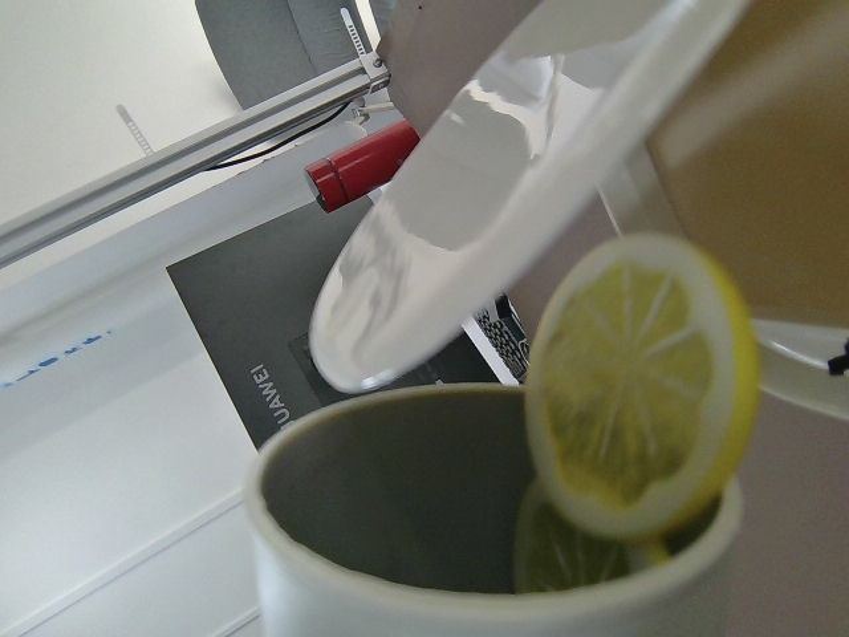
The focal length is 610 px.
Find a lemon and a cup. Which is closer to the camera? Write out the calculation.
Lemon: at (641, 397), depth ~ 11.5 cm
Cup: at (381, 498), depth ~ 13.8 cm
Comparison: 11.5 < 13.8
Closer to the camera: lemon
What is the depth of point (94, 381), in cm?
239.4
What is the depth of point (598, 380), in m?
0.122
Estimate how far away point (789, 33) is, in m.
0.245
